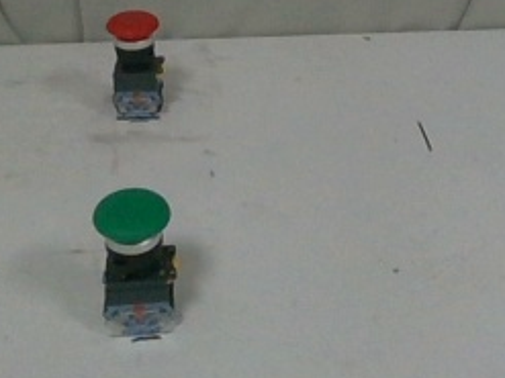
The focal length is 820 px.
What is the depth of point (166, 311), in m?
0.42
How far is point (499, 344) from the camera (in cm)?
42.4
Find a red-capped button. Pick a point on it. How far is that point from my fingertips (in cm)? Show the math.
Where the fingertips would meet: pixel (280, 272), depth ≈ 10.0 cm
Red-capped button: pixel (129, 27), depth ≈ 58.2 cm
Forward = object depth - fingertip depth = 58.2 - 10.0 = 48.2 cm
Right of the fingertips ≈ -6.9 cm
Down from the fingertips ≈ -6.7 cm
Straight-line distance = sqrt(forward^2 + right^2 + down^2) = sqrt(48.2^2 + (-6.9)^2 + (-6.7)^2) = 49.2 cm
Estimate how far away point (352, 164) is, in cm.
56.0
